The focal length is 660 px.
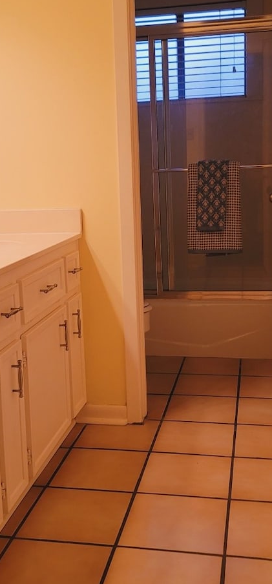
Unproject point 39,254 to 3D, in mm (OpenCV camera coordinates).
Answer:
(-336, -132, 2287)

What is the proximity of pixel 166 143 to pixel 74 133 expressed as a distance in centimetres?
145

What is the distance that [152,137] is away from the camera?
409 cm

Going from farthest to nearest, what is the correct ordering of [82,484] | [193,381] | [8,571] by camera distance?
[193,381], [82,484], [8,571]

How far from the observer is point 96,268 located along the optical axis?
283 centimetres

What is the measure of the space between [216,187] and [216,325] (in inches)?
33.2

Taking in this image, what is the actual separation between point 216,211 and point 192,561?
2379mm

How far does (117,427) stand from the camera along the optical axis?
290cm

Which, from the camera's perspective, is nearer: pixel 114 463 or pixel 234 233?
pixel 114 463

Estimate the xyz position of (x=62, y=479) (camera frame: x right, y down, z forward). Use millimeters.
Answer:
(-268, 685, 2454)

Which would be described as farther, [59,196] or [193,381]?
[193,381]

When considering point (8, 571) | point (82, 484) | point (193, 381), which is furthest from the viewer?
point (193, 381)

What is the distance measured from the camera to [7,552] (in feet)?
6.62

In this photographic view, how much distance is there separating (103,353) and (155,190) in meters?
1.52

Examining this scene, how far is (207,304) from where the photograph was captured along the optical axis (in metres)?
3.77

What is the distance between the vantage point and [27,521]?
2179mm

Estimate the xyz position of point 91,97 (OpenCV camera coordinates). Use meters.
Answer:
(-0.18, -0.80, 2.68)

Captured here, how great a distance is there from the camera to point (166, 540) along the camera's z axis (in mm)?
2039

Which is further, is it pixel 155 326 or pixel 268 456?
pixel 155 326

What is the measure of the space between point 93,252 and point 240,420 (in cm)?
97

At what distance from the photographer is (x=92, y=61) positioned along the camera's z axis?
2.65m

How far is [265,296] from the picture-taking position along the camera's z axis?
3.78 meters

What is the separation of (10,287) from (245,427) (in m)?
1.30
